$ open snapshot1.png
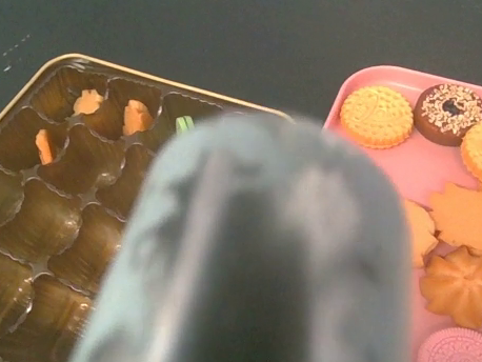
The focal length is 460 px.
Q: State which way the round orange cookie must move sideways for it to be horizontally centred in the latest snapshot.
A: left
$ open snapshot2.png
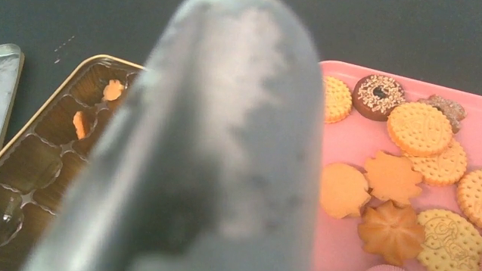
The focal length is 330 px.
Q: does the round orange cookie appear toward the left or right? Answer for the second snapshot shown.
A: right
